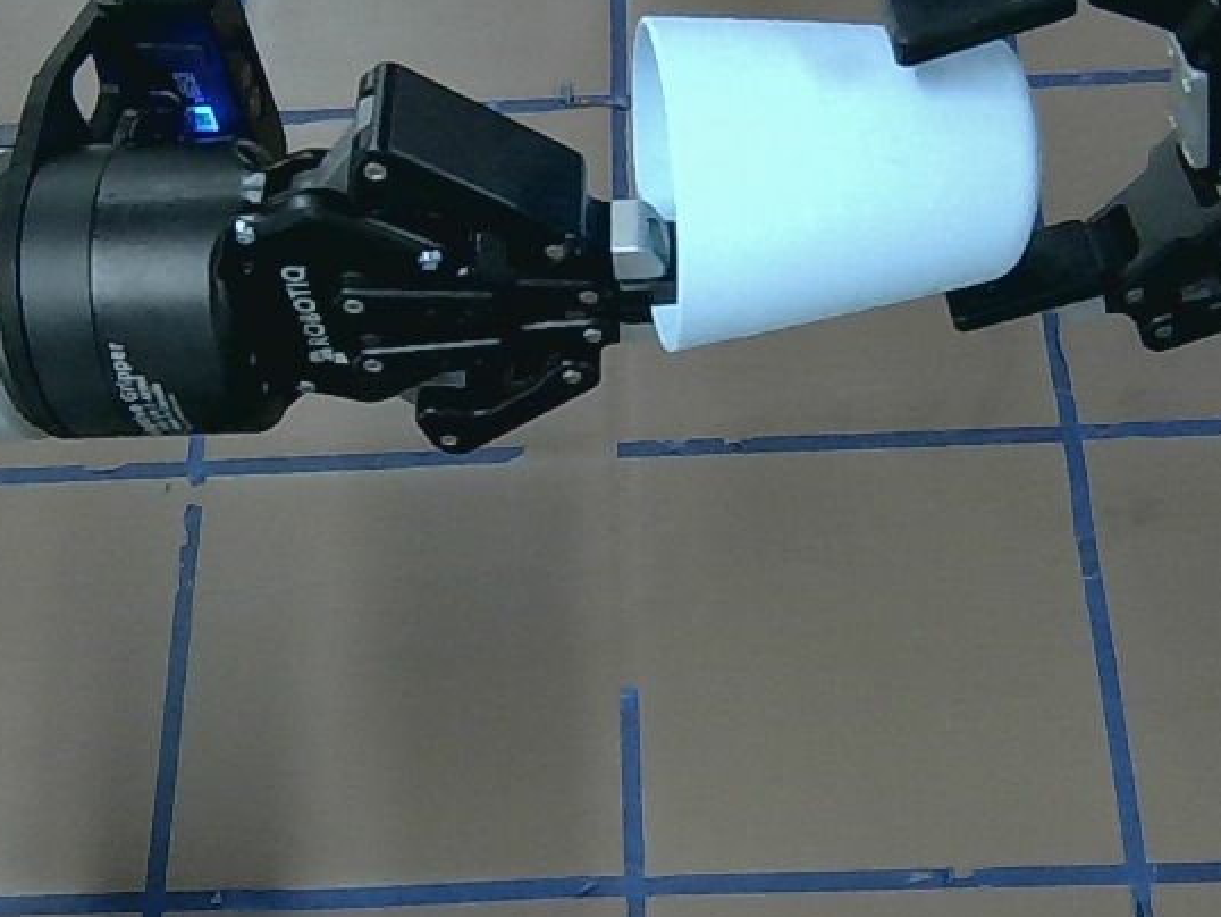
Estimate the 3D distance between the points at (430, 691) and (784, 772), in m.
0.19
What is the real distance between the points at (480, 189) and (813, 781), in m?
0.51
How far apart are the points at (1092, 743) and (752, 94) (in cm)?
55.0
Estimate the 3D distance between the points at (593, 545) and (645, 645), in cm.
6.4
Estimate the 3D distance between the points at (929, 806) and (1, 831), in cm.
47.3
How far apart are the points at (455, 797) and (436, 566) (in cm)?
12.9
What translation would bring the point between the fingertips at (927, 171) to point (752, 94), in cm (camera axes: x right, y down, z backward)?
-4.4, -1.2, 2.7
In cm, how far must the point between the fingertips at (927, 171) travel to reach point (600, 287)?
8.3
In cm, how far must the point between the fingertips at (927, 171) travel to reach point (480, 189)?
10.6
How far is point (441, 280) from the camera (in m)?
0.39
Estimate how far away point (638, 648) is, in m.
0.83
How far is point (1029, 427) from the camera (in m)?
0.87
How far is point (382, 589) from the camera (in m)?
0.86
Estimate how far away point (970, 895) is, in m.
0.78
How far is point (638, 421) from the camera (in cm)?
89.5
